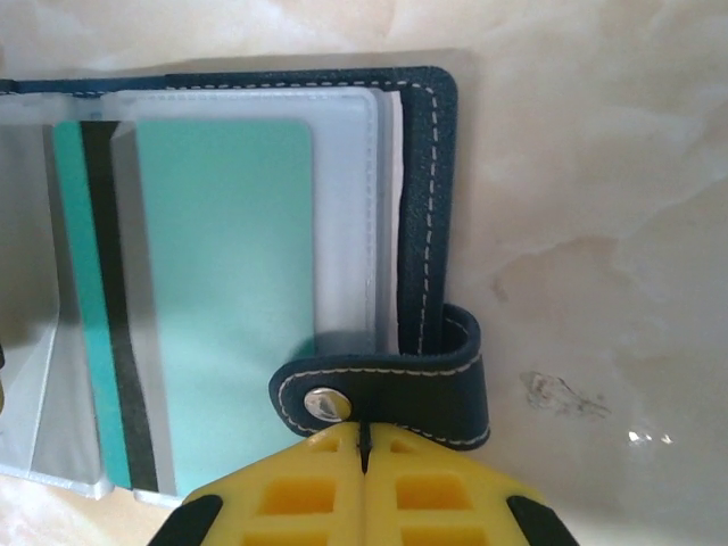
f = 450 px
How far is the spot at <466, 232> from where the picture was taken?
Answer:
About 8.5 cm.
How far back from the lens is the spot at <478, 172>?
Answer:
8.2 cm from the camera.
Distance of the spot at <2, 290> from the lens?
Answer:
Looks like 10.7 cm.
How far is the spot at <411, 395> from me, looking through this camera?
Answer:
I'd estimate 8.0 cm.
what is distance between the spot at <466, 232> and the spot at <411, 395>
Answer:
Just about 3.2 cm.
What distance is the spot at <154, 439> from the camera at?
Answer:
It's about 10.6 cm away.
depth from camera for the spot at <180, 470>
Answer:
I'd say 10.7 cm.
